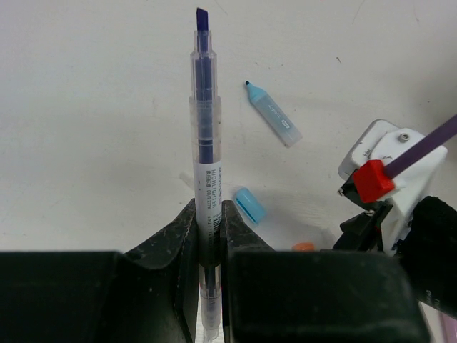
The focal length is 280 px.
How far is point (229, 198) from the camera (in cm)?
33.4
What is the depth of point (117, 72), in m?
0.350
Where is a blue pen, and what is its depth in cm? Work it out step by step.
Pixel: (262, 101)
Edge pixels: (246, 81), (296, 142)
Span in pixels = √((296 - 246)² + (142 - 81)²) = 79 px
Actual span ≈ 10.3 cm
Depth = focal length × actual span / span in pixels = 280 × 10.3 / 79 = 36.5 cm
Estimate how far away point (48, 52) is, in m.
0.342
